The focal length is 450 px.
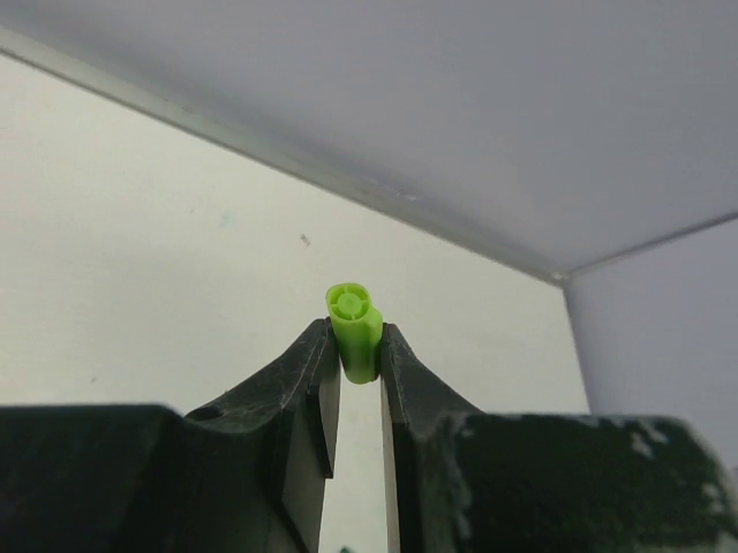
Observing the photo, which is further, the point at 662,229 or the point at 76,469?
the point at 662,229

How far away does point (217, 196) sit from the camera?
0.405 m

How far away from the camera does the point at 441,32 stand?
37.2 centimetres

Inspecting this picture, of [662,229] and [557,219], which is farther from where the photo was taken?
[662,229]

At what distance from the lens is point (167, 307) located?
343mm

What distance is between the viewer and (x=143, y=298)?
33.3 centimetres

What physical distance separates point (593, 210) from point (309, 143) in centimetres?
43.9

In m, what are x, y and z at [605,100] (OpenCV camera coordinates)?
(0.236, -0.183, 0.455)

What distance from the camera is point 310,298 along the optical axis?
1.439ft

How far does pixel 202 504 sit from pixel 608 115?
0.549 metres

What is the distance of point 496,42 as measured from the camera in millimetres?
383

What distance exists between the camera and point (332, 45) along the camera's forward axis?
379 mm

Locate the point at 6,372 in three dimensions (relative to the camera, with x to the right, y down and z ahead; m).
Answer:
(-0.220, 0.055, 0.267)

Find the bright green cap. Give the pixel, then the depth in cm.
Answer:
(354, 322), 11.4 cm

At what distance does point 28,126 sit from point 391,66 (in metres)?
0.288

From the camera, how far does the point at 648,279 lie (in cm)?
78.0

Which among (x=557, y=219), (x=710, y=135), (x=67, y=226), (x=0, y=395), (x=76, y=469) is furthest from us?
(x=557, y=219)

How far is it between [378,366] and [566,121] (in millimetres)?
473
